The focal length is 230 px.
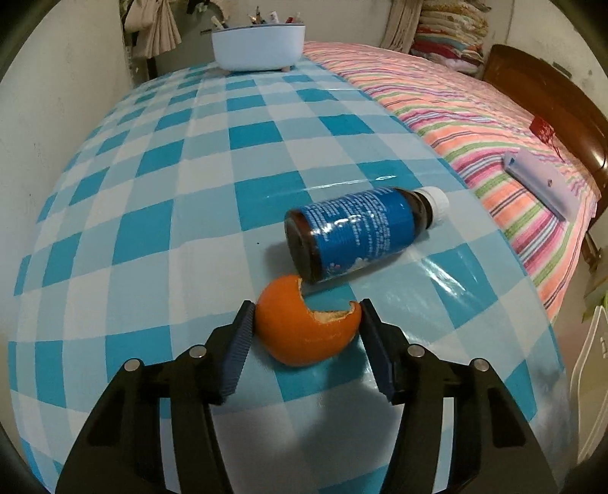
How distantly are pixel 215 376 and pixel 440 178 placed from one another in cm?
25.4

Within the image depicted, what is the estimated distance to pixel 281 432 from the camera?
0.09 meters

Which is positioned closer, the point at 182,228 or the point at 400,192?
the point at 400,192

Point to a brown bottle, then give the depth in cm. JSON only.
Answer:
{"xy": [361, 232], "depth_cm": 11.4}

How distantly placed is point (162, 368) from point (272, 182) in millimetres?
160

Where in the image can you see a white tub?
(258, 48)

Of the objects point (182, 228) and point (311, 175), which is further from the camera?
point (311, 175)

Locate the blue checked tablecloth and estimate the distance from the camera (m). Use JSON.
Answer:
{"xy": [190, 190], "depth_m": 0.181}

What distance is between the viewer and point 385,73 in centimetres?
46.6

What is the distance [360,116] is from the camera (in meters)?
0.28

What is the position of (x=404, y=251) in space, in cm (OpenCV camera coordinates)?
(7.0, 0.1, 15.5)

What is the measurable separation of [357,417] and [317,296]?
0.07m

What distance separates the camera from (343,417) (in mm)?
97

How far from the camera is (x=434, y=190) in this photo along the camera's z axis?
14.2 cm

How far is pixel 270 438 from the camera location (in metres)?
0.09

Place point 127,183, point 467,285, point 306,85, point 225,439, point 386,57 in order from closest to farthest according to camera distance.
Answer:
point 225,439
point 467,285
point 127,183
point 306,85
point 386,57

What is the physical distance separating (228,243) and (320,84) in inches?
14.46

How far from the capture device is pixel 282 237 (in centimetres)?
15.7

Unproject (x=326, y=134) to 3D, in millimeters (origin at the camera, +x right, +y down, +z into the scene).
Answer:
(24, -129, 239)

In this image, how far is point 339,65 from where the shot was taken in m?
0.50

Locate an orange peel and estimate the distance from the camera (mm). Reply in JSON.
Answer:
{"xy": [304, 327], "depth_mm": 91}
